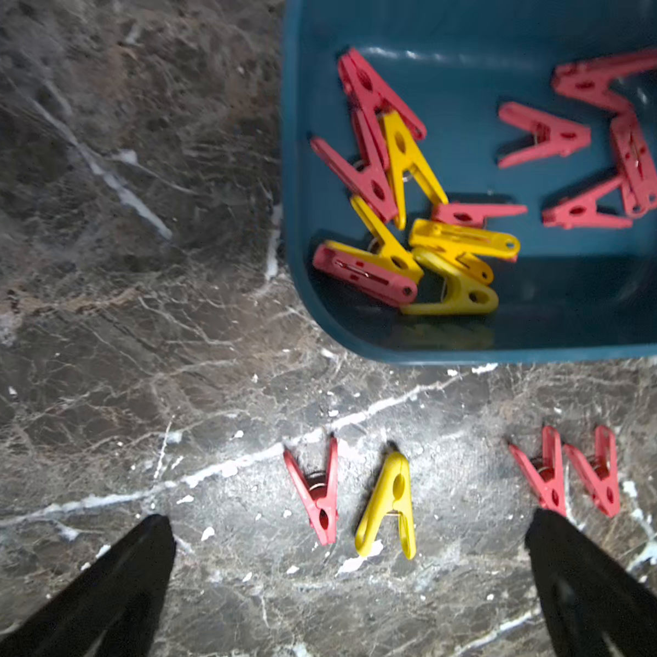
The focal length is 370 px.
### How far ahead of your fingertips is the storage box @ <540, 354>, counting only the way the gripper faces?
0.075 meters

### The storage box @ <540, 354> sideways from the fingers: how far?
right: 0.085 meters

### Measure how far the storage box @ <540, 354> sits above or below the gripper's centerline in the wrist view.
up: 0.002 meters

